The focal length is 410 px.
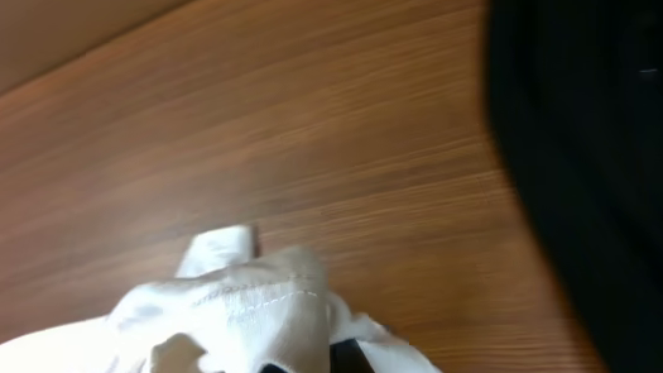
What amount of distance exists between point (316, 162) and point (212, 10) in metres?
0.19

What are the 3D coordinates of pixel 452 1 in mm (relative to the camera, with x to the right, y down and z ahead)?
(92, -140, 312)

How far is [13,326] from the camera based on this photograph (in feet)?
1.35

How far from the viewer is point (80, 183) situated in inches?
16.31

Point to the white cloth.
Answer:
(241, 309)

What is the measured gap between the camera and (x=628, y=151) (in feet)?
0.79

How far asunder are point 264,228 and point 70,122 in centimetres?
27.2

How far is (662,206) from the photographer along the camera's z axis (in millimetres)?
232

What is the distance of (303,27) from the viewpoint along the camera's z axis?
1.161ft

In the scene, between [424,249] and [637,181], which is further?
[424,249]

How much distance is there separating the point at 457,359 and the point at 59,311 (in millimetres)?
371

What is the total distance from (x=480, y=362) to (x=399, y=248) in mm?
88

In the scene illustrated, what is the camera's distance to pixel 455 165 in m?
0.29

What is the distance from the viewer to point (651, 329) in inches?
9.01

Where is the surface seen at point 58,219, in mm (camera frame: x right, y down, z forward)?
(-283, 34, 416)

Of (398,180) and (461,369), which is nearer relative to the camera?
(461,369)

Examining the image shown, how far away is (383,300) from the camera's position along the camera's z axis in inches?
11.42

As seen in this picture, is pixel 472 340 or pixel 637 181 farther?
pixel 472 340
